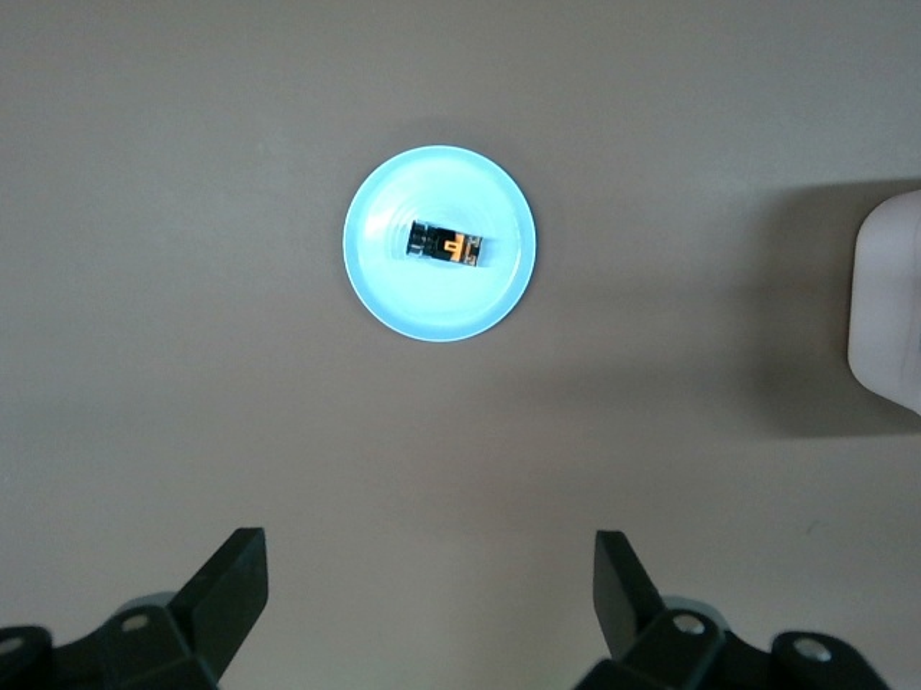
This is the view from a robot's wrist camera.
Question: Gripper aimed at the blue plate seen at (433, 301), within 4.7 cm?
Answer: no

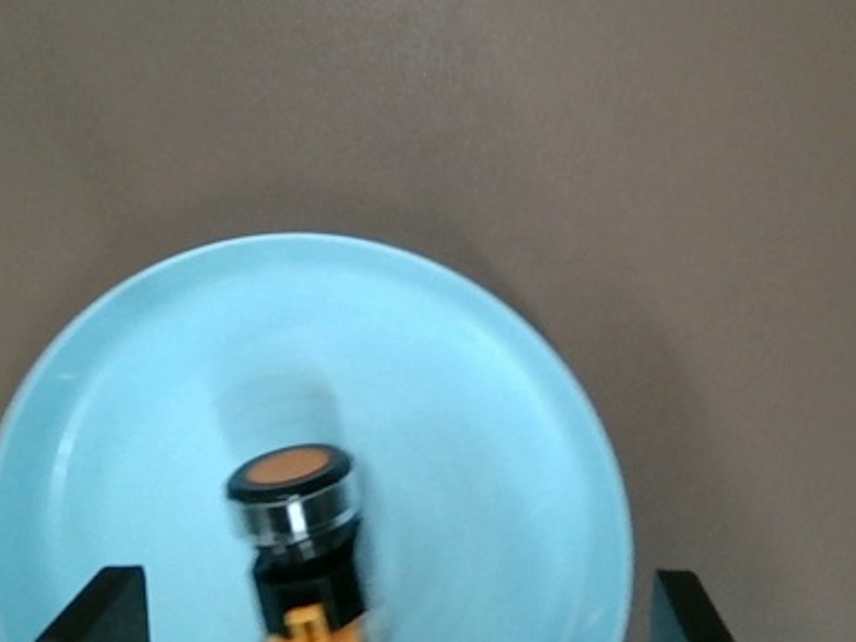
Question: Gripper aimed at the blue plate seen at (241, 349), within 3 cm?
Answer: no

